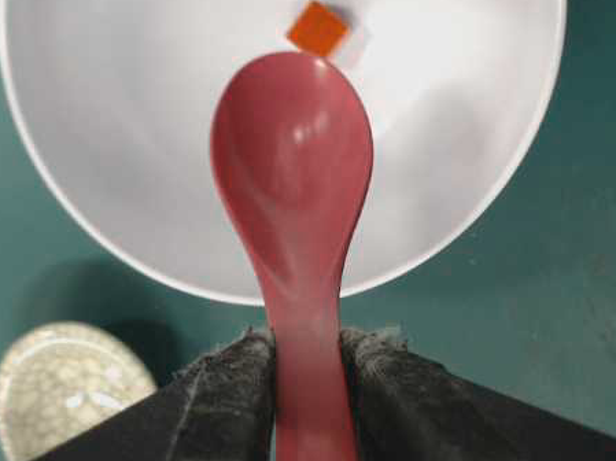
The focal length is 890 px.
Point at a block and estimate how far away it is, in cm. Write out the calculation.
Location: (318, 26)
Endpoints: (299, 18), (337, 44)
Size in pixels = sqrt((337 - 299)^2 + (44 - 18)^2) = 46 px
True size ≈ 1.5 cm
Depth = focal length * true size / size in pixels = 890 * 1.5 / 46 = 29.0 cm
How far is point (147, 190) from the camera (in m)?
0.280
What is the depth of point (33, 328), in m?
0.349
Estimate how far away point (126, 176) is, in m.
0.278
